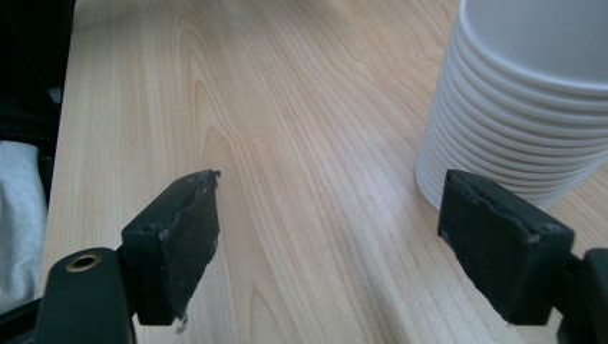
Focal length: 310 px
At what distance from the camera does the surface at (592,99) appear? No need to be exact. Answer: 9 cm from the camera.
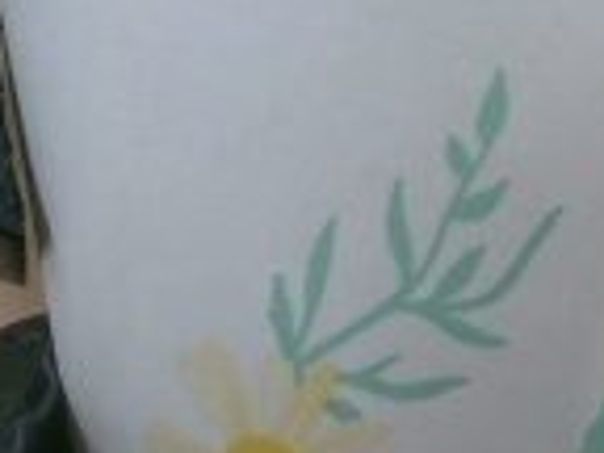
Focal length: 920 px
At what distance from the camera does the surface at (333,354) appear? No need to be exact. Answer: 6 cm from the camera.
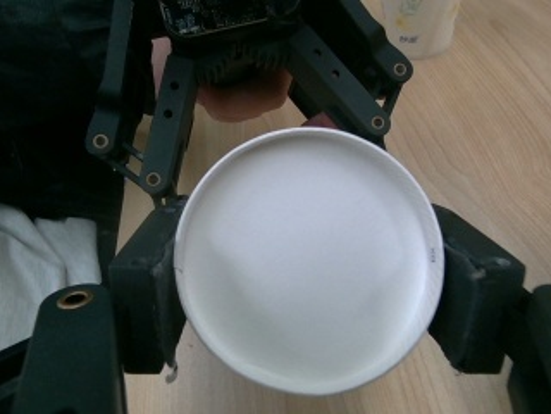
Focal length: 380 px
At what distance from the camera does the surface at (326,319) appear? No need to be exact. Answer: 8 cm from the camera.
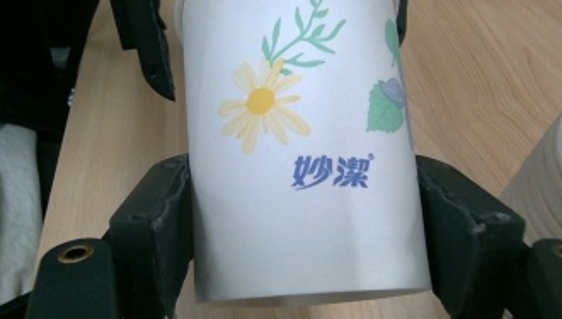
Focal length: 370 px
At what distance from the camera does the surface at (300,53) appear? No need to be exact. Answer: 8 cm from the camera.
